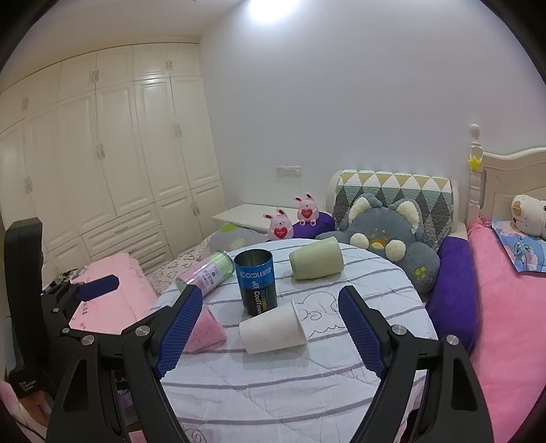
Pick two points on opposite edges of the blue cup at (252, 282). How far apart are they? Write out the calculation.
Actual size ~ 6.0 cm
Edges: (238, 285), (274, 279)
Size in the image = sqrt((274 - 238)**2 + (285 - 279)**2) = 36 px
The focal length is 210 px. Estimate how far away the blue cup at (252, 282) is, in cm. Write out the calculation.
Distance from the camera = focal length * actual size / size in the image = 210 * 6.0 / 36 = 35.0 cm
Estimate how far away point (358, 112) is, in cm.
100.5
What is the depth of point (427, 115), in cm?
72.7
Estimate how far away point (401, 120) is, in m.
0.853
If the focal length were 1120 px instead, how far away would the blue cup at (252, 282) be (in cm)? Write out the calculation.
Distance from the camera = focal length * actual size / size in the image = 1120 * 6.0 / 36 = 186.7 cm
